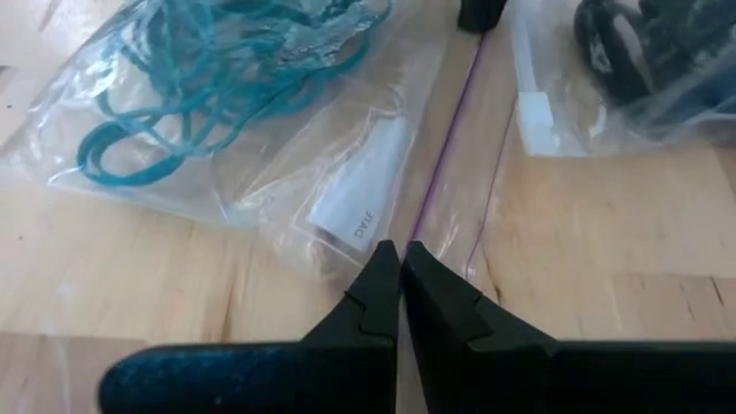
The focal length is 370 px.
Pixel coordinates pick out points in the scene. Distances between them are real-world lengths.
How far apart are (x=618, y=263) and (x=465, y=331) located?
7.6 cm

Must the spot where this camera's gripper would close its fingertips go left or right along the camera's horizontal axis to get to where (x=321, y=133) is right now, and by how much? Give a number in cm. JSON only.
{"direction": "left", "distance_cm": 2.5}

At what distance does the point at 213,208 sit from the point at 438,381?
0.080m

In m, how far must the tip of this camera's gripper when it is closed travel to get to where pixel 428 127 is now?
0.050

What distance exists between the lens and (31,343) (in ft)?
0.346

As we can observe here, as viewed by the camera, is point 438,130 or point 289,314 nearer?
point 289,314

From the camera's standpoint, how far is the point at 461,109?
0.424ft

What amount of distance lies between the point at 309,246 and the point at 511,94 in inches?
3.43

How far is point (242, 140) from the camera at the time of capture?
0.121 meters

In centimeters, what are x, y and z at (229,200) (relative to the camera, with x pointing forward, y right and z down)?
(11.4, -4.2, -0.2)

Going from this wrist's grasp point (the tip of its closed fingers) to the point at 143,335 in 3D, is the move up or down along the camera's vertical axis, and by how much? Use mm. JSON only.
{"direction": "down", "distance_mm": 18}

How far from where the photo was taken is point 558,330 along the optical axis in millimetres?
105

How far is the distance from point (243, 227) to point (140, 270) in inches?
1.31

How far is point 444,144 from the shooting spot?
0.125m

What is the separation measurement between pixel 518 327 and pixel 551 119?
89 mm

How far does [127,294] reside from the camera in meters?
0.109

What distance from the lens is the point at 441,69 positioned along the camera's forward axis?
0.134 metres

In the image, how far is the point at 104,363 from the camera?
0.337 feet

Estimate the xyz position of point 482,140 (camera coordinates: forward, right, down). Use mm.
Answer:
(125, 38, -22)

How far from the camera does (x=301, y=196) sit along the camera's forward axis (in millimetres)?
113

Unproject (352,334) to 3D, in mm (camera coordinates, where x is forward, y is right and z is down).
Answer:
(60, -2, 21)

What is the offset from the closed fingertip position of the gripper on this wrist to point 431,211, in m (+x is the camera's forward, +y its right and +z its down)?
(0.008, 0.010, -0.017)
